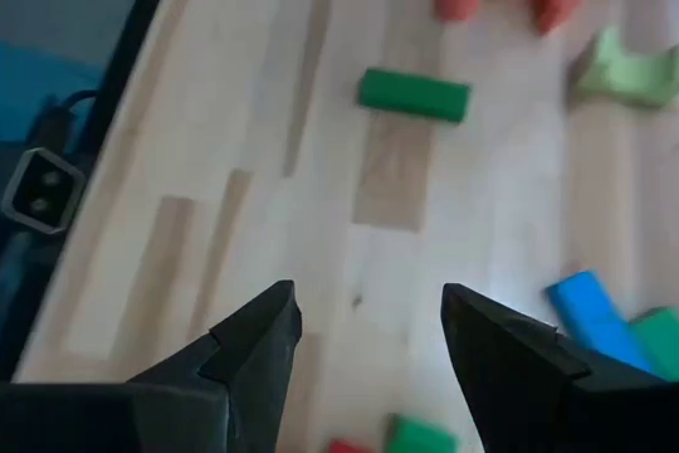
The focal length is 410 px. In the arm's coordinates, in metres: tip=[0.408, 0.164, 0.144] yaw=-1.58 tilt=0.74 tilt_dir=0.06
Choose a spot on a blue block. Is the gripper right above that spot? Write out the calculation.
Blue block: at (596, 326)
Going straight down, the gripper lands at: (366, 349)
Offset right in the image ≈ 0.129 m
Offset up in the image ≈ 0.010 m
Image right, in the arm's axes = (cos(yaw), sin(yaw)) = (cos(-1.58), sin(-1.58)) = (-0.009, -1.000)
Image up, in the arm's axes = (-sin(yaw), cos(yaw)) = (1.000, -0.009)
Move = offset right × image right + offset up × image up = 0.129 × (-0.009, -1.000) + 0.010 × (1.000, -0.009) = (0.009, -0.129) m
Goal = tip + move = (0.408, 0.164) + (0.009, -0.129) = (0.417, 0.035) m
Length of the move = √(0.009² + (-0.129)²) = 0.129 m
Lined up (within 0.02 m)? 0.129 ≥ 0.02, so no
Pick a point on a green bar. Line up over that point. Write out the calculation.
Green bar: at (395, 92)
Going straight down, the gripper lands at: (366, 349)
Offset right in the image ≈ 0.025 m
Offset up in the image ≈ 0.168 m
Image right, in the arm's axes = (cos(yaw), sin(yaw)) = (cos(-1.58), sin(-1.58)) = (-0.009, -1.000)
Image up, in the arm's axes = (-sin(yaw), cos(yaw)) = (1.000, -0.009)
Move = offset right × image right + offset up × image up = 0.025 × (-0.009, -1.000) + 0.168 × (1.000, -0.009) = (0.168, -0.027) m
Goal = tip + move = (0.408, 0.164) + (0.168, -0.027) = (0.576, 0.137) m
Length of the move = √(0.168² + (-0.027)²) = 0.170 m
Lined up before the move (within 0.02 m)? 0.170 ≥ 0.02, so no
